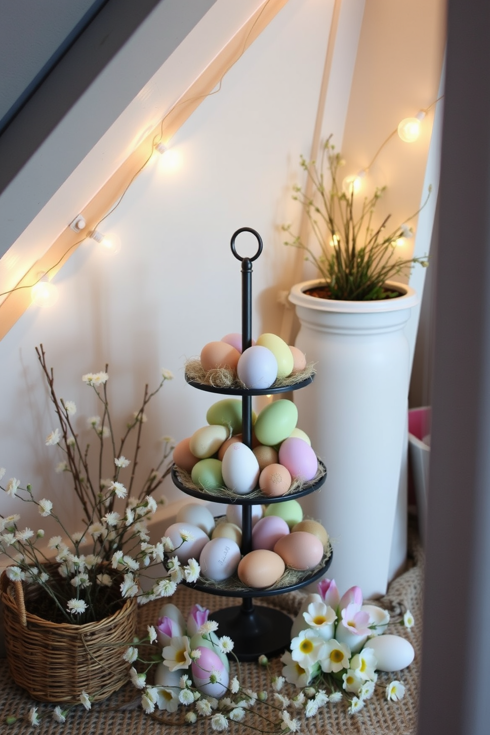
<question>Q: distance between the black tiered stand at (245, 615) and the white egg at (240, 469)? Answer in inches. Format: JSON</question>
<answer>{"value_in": 8.1}</answer>
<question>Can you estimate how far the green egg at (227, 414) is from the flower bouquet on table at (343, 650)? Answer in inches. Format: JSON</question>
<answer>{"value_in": 10.7}</answer>
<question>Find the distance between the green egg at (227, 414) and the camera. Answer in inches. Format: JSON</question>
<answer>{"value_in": 45.2}</answer>
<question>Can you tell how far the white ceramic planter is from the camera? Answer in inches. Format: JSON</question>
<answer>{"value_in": 48.0}</answer>
